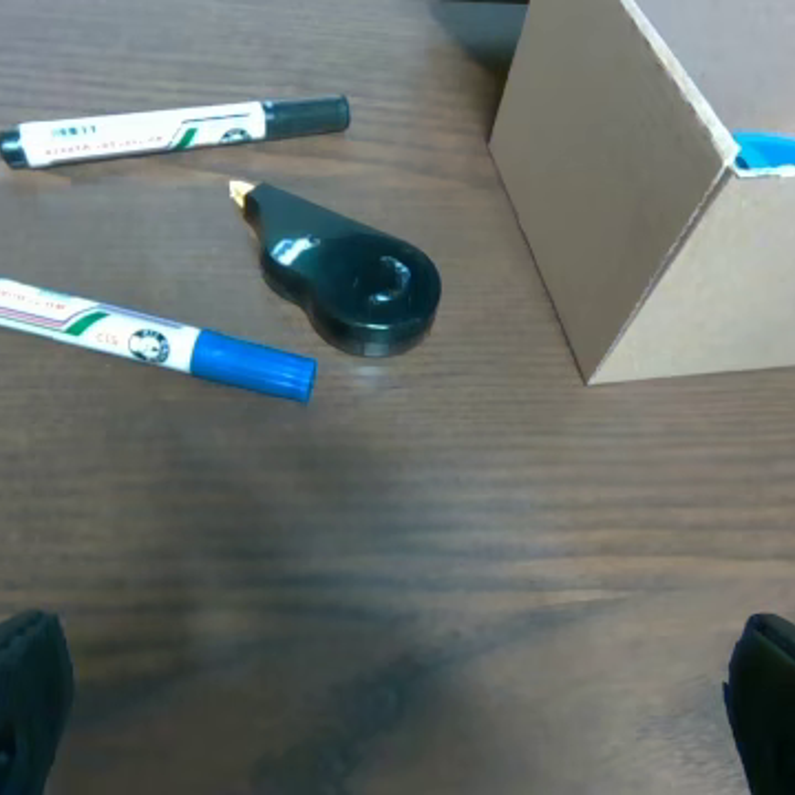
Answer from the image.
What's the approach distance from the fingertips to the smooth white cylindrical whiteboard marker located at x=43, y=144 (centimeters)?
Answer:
around 21.3 cm
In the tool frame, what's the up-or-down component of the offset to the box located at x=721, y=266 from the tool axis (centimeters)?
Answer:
1.5 cm up
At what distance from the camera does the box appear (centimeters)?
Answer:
around 21.0 cm
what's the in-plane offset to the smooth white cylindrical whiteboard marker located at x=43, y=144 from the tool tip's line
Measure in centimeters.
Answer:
13.2 cm to the left; 4.0 cm up
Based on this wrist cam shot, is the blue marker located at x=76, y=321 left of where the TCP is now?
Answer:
yes
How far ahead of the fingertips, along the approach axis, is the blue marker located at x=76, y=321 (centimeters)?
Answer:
around 14.3 cm
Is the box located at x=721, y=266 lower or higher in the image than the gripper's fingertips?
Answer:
higher
